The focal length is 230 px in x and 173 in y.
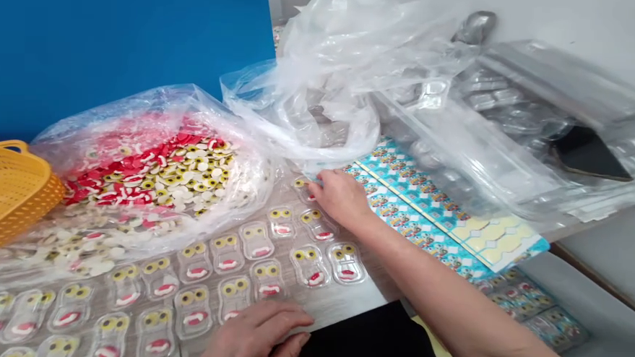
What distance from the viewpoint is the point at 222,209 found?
377 millimetres

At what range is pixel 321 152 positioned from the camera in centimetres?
43.4

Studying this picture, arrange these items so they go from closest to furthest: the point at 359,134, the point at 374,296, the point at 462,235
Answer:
1. the point at 374,296
2. the point at 462,235
3. the point at 359,134

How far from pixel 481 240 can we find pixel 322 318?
0.993 ft

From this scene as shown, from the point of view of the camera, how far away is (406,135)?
470 millimetres

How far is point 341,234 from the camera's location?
0.398m

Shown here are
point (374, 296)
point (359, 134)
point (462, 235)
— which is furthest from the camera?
point (359, 134)

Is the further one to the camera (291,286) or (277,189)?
(277,189)

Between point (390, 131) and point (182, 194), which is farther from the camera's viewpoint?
point (390, 131)

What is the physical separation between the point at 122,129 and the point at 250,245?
350mm

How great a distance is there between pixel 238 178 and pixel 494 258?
45.4 cm

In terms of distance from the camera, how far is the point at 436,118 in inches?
17.27

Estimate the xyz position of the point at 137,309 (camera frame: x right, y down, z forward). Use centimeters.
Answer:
(-26.5, 25.5, 31.1)

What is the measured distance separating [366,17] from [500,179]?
43.8 centimetres

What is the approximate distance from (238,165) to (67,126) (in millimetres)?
291

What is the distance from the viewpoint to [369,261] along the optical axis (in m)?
0.377

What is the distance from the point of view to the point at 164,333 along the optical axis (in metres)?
0.304

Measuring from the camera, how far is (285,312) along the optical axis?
9.77 inches

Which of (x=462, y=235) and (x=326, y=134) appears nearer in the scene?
(x=462, y=235)

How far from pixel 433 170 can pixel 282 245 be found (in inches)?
12.87

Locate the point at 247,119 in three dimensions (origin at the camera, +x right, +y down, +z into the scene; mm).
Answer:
(-137, -153, 422)

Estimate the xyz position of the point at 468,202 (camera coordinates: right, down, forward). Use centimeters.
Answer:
(25.2, 5.4, 41.1)

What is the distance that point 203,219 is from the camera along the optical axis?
0.370 metres
